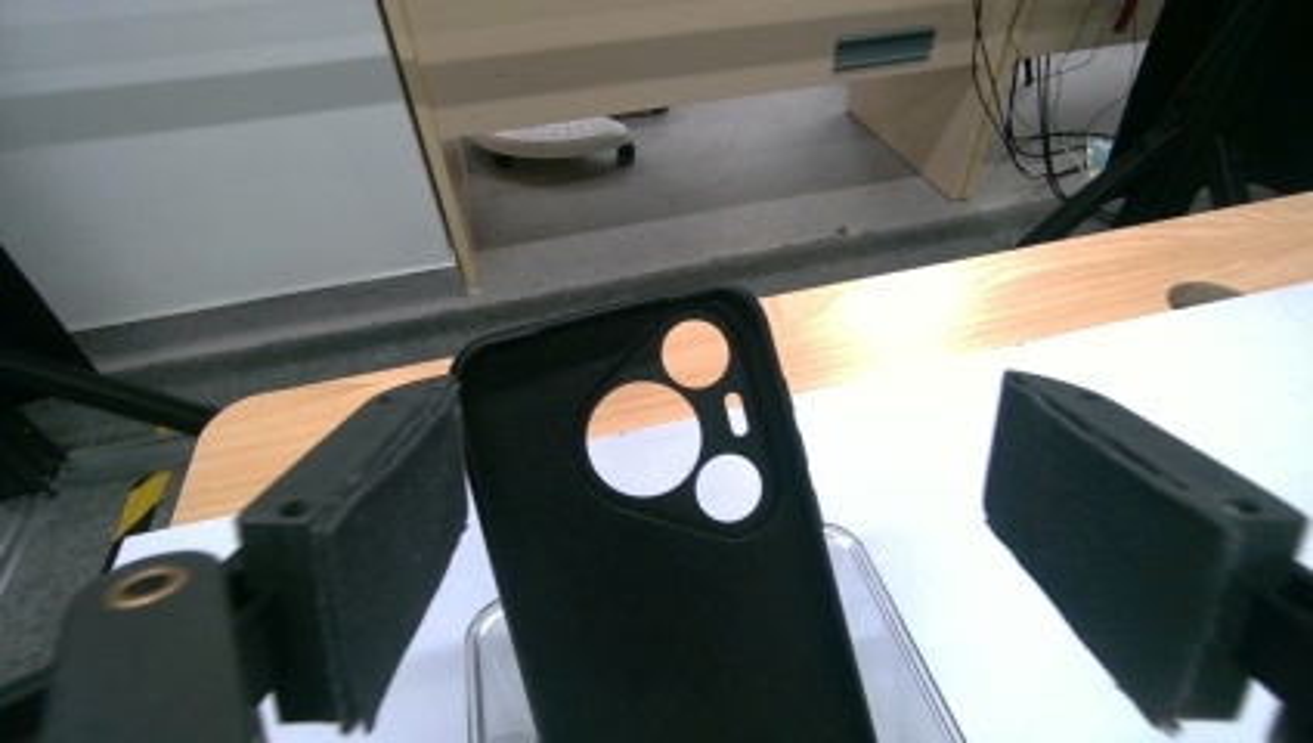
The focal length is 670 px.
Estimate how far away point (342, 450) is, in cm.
7.6
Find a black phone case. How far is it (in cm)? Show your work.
Position in the image: (673, 605)
Endpoints: (499, 583), (814, 504)
Span in the image = sqrt((814 - 499)**2 + (583 - 504)**2) = 325 px
Real span ~ 7.9 cm
Distance = focal length * real span / span in the image = 670 * 7.9 / 325 = 16.3 cm
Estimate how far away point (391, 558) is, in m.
0.074
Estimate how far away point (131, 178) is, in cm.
111.6
